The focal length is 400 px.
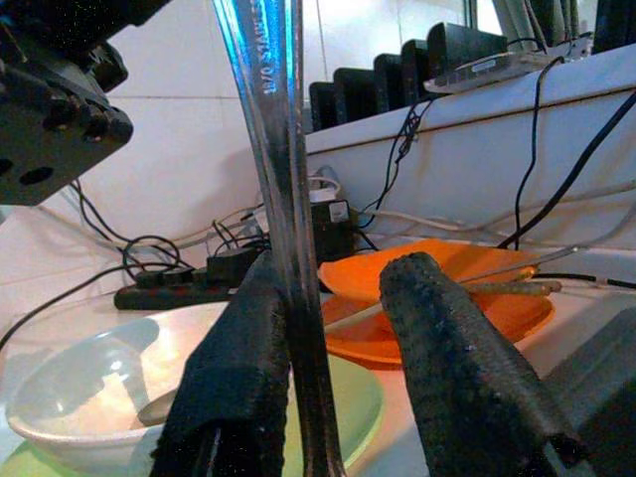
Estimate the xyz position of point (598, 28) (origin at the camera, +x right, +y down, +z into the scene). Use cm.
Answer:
(31.0, -22.8, 43.1)

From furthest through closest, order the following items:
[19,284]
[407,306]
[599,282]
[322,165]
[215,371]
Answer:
[322,165]
[19,284]
[599,282]
[407,306]
[215,371]

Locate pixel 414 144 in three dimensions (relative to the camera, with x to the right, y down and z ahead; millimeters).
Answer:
(147, -136, 590)

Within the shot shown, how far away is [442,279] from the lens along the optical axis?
0.08 m

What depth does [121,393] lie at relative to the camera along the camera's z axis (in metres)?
0.27

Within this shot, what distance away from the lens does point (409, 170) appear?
1.984 feet

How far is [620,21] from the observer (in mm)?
415

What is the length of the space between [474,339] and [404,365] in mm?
20

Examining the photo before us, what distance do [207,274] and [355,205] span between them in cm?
30.9

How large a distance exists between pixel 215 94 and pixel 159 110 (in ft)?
0.39

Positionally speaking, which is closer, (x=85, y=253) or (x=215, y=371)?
(x=215, y=371)

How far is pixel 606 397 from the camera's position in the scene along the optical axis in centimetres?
25.8

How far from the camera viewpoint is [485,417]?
0.06 metres

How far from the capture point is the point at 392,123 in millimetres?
608

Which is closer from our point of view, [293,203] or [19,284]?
[293,203]

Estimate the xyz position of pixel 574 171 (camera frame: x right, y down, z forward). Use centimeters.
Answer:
(24.0, -6.0, 36.5)

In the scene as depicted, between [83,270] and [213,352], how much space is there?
2.363ft

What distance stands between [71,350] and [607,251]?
0.50 m

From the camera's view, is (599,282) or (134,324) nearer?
(134,324)

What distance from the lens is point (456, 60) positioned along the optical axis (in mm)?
587

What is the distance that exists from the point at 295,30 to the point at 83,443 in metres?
0.16

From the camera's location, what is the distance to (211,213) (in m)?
0.79

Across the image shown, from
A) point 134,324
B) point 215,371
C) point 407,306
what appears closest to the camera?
point 215,371
